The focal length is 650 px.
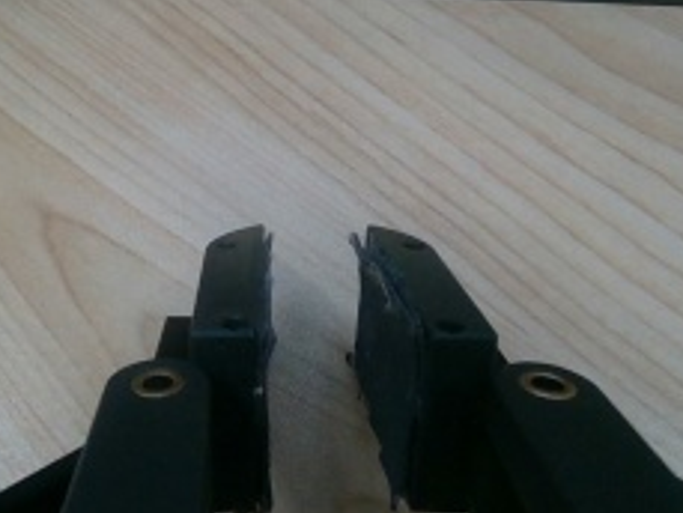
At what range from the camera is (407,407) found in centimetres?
7.5

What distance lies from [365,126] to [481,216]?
3.1 cm

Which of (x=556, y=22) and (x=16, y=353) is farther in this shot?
(x=556, y=22)

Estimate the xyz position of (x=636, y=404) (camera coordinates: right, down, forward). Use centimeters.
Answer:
(4.8, 2.4, 11.4)

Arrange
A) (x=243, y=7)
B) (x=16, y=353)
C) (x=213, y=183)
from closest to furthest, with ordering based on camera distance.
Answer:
(x=16, y=353), (x=213, y=183), (x=243, y=7)

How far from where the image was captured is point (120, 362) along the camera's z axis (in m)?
0.107

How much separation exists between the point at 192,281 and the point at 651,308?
3.23 inches

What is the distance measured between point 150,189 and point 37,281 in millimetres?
28

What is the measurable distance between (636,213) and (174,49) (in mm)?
103

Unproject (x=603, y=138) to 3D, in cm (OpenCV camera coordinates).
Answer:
(5.3, -2.4, 14.2)

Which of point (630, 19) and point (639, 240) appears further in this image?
point (630, 19)

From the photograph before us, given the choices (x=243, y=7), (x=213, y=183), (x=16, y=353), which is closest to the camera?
(x=16, y=353)

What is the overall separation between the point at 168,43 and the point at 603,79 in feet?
0.321

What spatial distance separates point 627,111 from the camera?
0.147m

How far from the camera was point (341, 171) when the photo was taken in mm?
132

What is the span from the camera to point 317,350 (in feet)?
0.369

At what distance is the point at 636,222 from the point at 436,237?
0.039 m

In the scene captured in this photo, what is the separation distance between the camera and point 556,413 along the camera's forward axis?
68 mm

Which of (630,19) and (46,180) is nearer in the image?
(46,180)

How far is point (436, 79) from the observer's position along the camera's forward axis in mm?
147

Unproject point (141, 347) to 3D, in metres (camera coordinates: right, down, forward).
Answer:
(-0.035, 0.016, 0.109)

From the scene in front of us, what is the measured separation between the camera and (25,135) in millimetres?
129

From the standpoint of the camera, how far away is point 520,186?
134 mm
